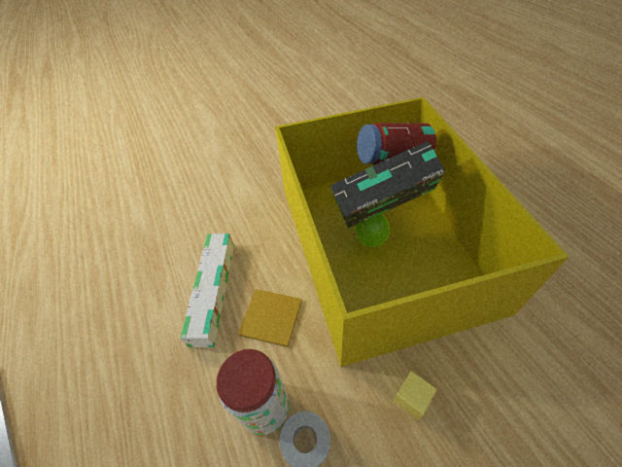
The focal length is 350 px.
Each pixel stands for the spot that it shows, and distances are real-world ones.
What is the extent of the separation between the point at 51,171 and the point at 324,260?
79.9cm

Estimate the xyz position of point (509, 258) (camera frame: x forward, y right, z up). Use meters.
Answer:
(0.538, 0.309, -0.038)

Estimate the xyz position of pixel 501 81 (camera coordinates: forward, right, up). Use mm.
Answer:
(1022, 560, 449)

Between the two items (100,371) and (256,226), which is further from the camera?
(256,226)

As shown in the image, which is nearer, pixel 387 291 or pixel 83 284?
pixel 387 291

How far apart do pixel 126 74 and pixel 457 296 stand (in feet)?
4.074

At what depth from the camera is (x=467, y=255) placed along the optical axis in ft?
2.115

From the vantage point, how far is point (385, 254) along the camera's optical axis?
65.5 cm

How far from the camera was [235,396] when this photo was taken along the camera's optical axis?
37.9 cm

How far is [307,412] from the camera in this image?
479 millimetres

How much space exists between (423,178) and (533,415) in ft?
1.202

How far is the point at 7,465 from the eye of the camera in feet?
1.517

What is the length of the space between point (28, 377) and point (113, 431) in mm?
181

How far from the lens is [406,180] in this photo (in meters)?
0.537

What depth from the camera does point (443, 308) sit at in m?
0.459

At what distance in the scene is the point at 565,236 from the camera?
66.4 centimetres

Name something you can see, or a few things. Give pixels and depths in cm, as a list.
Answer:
- jar (392, 139): 57.2 cm
- box (208, 292): 58.2 cm

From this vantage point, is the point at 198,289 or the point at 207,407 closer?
the point at 207,407
